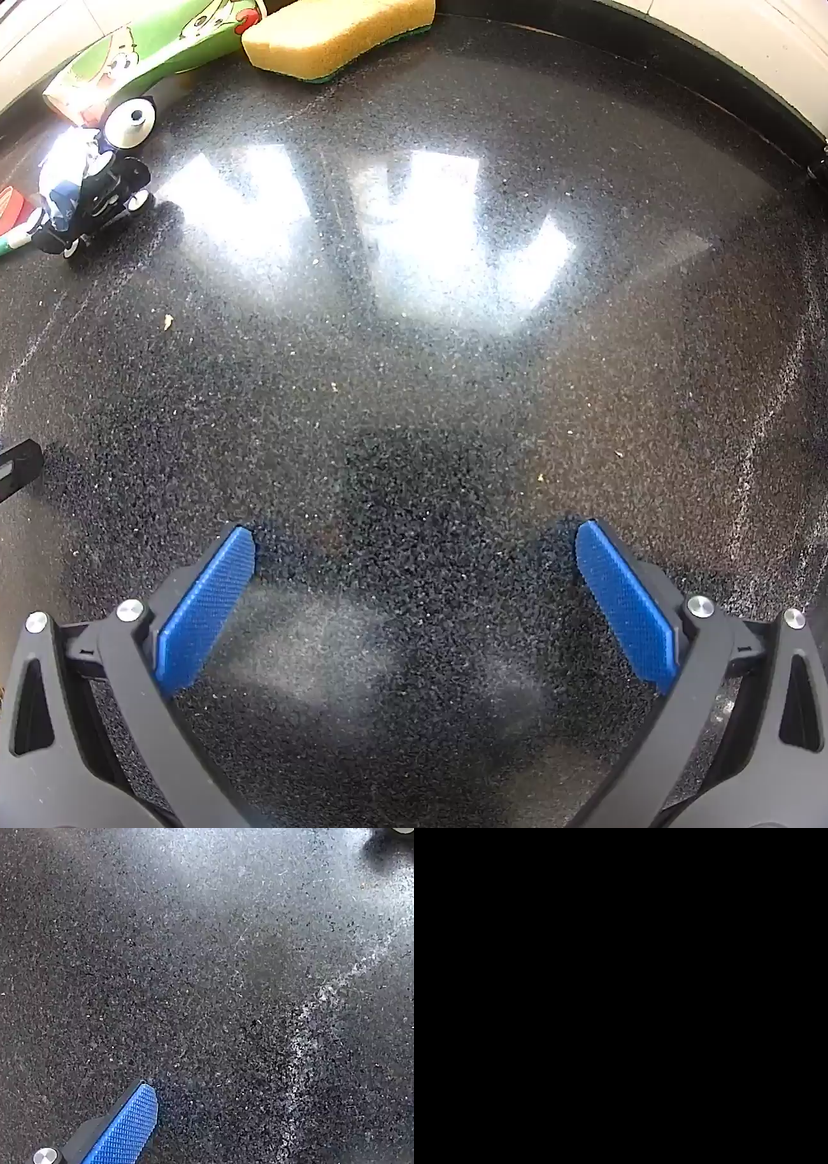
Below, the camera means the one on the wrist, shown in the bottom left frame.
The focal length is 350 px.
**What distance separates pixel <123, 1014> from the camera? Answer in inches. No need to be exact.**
6 in.

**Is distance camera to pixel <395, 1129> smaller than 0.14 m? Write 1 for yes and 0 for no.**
1

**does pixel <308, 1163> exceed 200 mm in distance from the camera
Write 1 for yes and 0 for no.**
0

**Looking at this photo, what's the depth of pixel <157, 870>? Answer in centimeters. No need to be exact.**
15 cm.

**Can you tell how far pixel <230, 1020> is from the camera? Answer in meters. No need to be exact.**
0.13 m.

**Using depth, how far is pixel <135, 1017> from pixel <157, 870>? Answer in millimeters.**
64 mm.

